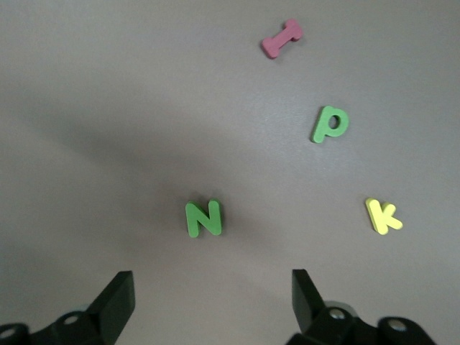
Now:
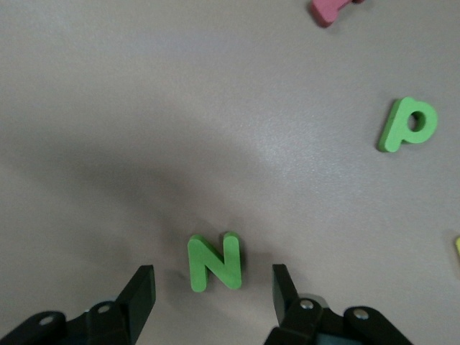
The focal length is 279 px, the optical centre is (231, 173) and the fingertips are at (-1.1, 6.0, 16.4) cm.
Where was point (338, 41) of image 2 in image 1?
[281, 68]
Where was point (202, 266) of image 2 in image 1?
[195, 221]
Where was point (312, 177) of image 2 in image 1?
[267, 160]
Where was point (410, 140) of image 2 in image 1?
[330, 134]
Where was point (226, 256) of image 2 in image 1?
[210, 214]
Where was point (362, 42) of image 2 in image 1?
[298, 68]
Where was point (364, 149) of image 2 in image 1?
[300, 140]
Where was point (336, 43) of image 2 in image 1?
[280, 69]
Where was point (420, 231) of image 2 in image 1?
[341, 195]
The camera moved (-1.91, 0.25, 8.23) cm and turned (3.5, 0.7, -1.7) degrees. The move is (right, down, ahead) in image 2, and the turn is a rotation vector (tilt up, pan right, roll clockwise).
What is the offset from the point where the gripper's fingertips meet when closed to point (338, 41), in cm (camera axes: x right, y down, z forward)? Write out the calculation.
Match in image 1: (281, 68)
Lens distortion: small
With the camera's turn undone = (281, 68) rotated by (-3.5, -0.7, 1.7) degrees = (279, 89)
Parallax in x = 279 - 338 = -59 px
Pixels from centre = 279 - 231 = 48 px
Depth = (focal length * move right - pixels from centre * move ahead) / parallax = (279 * (-1.91) - 48 * 8.23) / (-59) = (-532.89 - 395.04) / (-59) = -927.93 / (-59) = 15.7 cm
Right of the camera = (x - centre x) * depth / focal length = (338 - 231) * 15.7 / 279 = 6.0 cm
Down from the camera = (y - centre y) * depth / focal length = (41 - 173) * 15.7 / 279 = -7.4 cm
From the fingertips = (right, down, depth) - fingertips = (6.0, -7.4, 15.7) - (-1.1, 6.0, 16.4) = (7.1, -13.4, -0.7) cm
If I closed now, would that point be between the fingertips? no
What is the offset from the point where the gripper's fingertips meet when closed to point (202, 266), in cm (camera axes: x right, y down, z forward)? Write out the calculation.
Match in image 1: (195, 221)
Lens distortion: small
With the camera's turn undone = (195, 221) rotated by (-3.5, -0.7, 1.7) degrees = (189, 238)
Parallax in y = 238 - 266 = -28 px
Pixels from centre = 238 - 173 = 65 px
Depth = (focal length * move down - pixels from centre * move ahead) / parallax = (279 * 0.25 - 65 * 8.23) / (-28) = (69.75 - 534.95) / (-28) = -465.2 / (-28) = 16.6 cm
Right of the camera = (x - centre x) * depth / focal length = (202 - 231) * 16.6 / 279 = -1.7 cm
Down from the camera = (y - centre y) * depth / focal length = (266 - 173) * 16.6 / 279 = 5.5 cm
From the fingertips = (right, down, depth) - fingertips = (-1.7, 5.5, 16.6) - (-1.1, 6.0, 16.4) = (-0.6, -0.5, 0.2) cm
If I closed now, would that point be between the fingertips? yes
